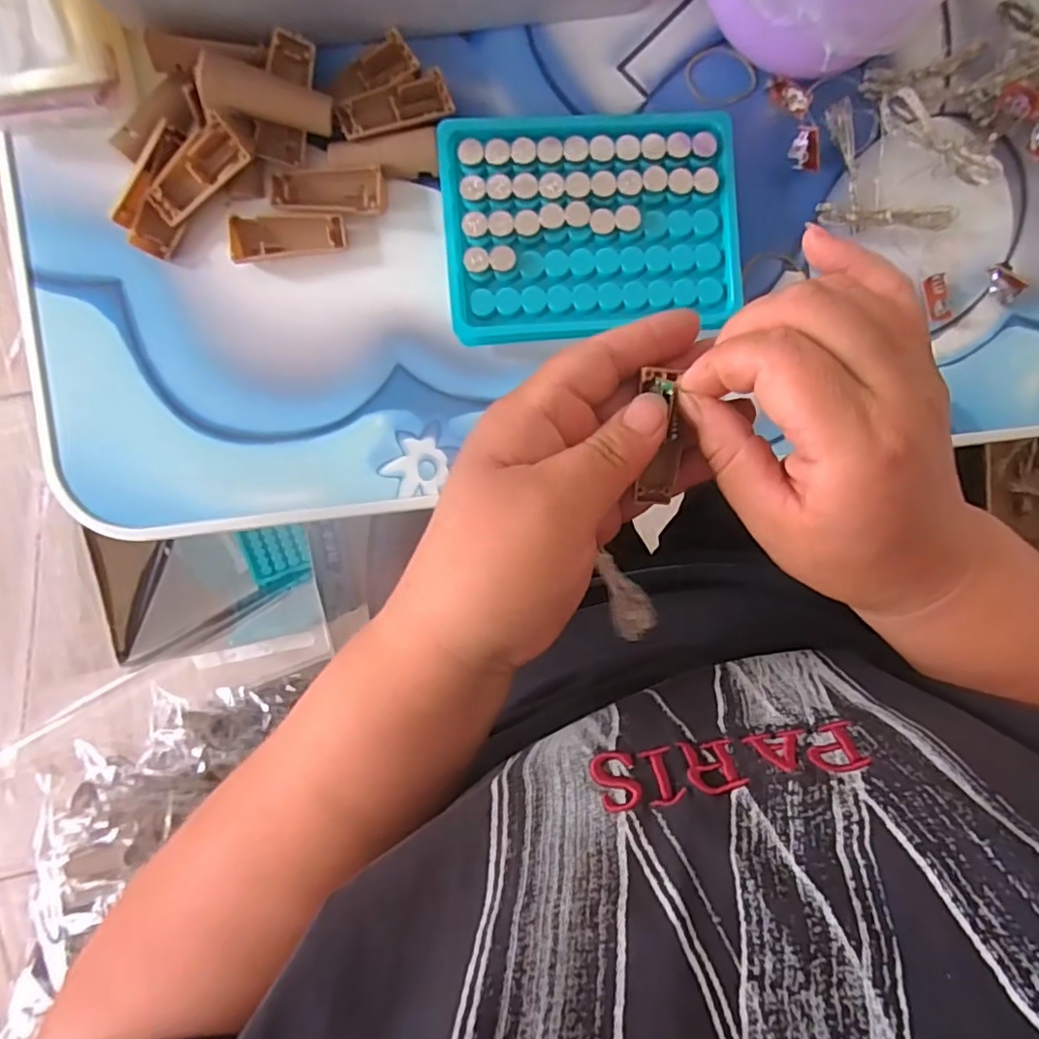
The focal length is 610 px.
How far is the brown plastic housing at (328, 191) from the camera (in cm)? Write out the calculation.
Endpoints: (270, 191), (386, 191)
True size ≈ 5.4 cm
Size in the image = 386 - 270 = 116 px
Depth = focal length × true size / size in the image = 610 × 5.4 / 116 = 28.4 cm
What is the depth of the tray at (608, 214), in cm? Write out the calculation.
Endpoints: (443, 229), (738, 229)
True size ≈ 13.6 cm
Size in the image = 738 - 443 = 295 px
Depth = focal length × true size / size in the image = 610 × 13.6 / 295 = 28.1 cm
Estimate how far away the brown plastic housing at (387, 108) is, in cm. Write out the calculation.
Endpoints: (340, 129), (448, 89)
True size ≈ 5.2 cm
Size in the image = √((448 - 340)² + (129 - 89)²) = 115 px
Depth = focal length × true size / size in the image = 610 × 5.2 / 115 = 27.6 cm
